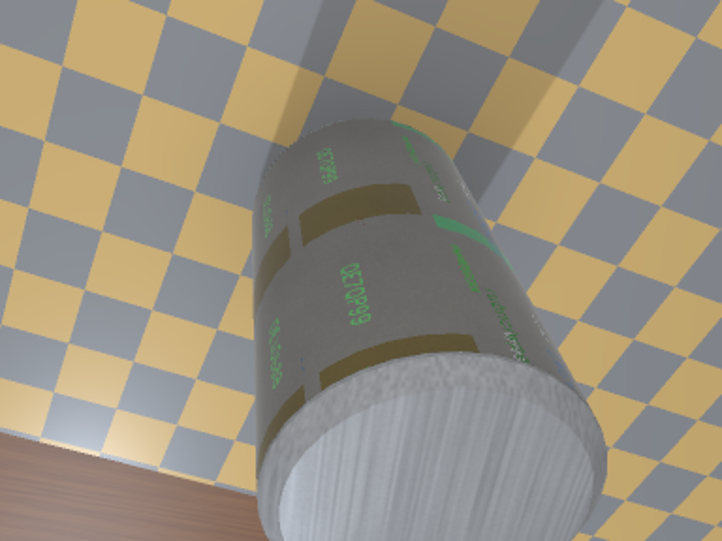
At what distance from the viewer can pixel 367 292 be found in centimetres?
15.2

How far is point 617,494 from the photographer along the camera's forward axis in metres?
0.330

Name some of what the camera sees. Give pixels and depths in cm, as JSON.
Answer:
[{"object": "can", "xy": [405, 380], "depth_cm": 13.2}]

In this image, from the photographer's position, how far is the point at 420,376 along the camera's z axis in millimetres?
132

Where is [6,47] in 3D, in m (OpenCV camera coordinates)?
(-0.097, -0.061, 0.210)

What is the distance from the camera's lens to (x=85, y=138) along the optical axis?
8.89 inches

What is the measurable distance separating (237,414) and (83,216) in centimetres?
9.4

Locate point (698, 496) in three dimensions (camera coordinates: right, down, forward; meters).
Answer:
(0.137, 0.094, 0.336)

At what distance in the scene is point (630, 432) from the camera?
1.026 ft

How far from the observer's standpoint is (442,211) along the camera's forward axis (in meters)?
0.184

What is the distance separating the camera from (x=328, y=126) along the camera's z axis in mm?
228

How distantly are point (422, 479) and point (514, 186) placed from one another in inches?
5.21

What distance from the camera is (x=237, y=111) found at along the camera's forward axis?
228 mm
